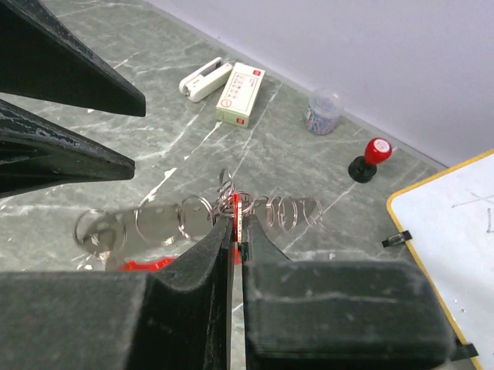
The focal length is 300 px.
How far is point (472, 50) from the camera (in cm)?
40.9
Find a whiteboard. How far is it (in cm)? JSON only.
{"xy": [446, 210], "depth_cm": 41.1}
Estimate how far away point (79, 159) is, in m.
0.12
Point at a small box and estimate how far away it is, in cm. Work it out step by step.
Pixel: (234, 107)
Edge pixels: (224, 89), (255, 99)
Span in the image = √((255 - 224)² + (99 - 89)²) = 33 px
Actual span ≈ 5.4 cm
Depth = focal length × actual span / span in the image = 300 × 5.4 / 33 = 49.1 cm
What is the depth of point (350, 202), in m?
0.47
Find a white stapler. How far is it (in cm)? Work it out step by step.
Pixel: (211, 76)
Edge pixels: (184, 94), (230, 64)
Span in the image = √((230 - 184)² + (94 - 64)²) = 55 px
Actual span ≈ 10.1 cm
Depth = focal length × actual span / span in the image = 300 × 10.1 / 55 = 55.1 cm
